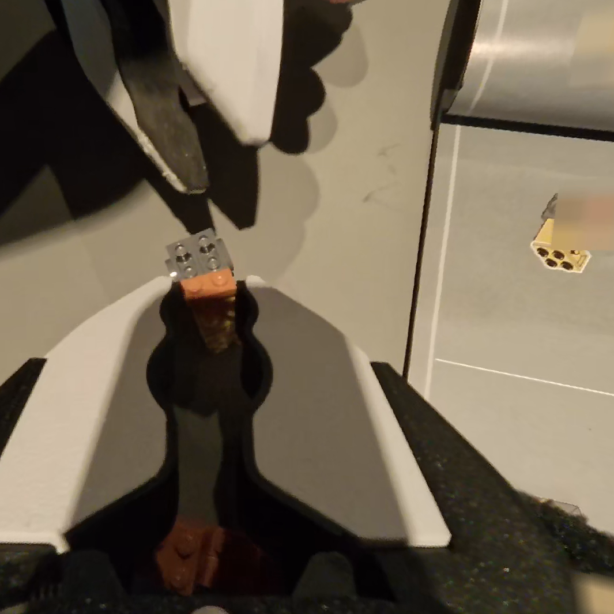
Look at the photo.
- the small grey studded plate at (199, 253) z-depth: 14.2 centimeters.
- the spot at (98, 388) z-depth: 8.0 centimeters.
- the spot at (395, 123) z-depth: 18.8 centimeters.
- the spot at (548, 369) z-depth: 16.0 centimeters.
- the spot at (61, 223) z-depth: 16.4 centimeters.
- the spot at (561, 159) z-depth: 18.3 centimeters.
